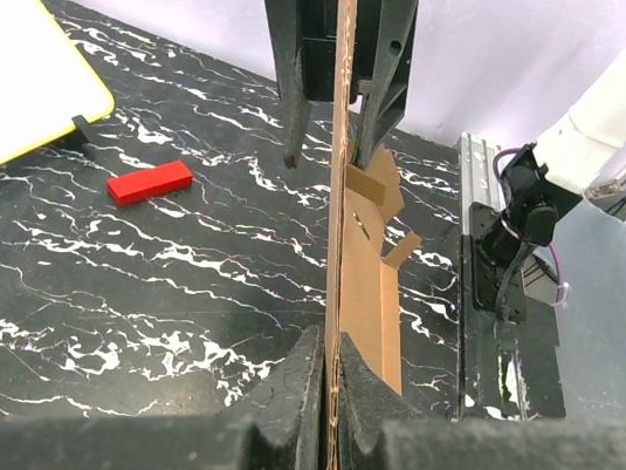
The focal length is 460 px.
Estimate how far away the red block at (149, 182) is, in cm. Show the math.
True size ≈ 8.8 cm
Edges: (110, 194), (189, 171)
Size in pixels = √((189 - 110)² + (194 - 171)²) = 82 px
Depth = focal length · true size / size in pixels = 460 · 8.8 / 82 = 49.4 cm
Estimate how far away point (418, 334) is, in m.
0.492
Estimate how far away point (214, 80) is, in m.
0.675
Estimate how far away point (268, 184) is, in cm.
56.7
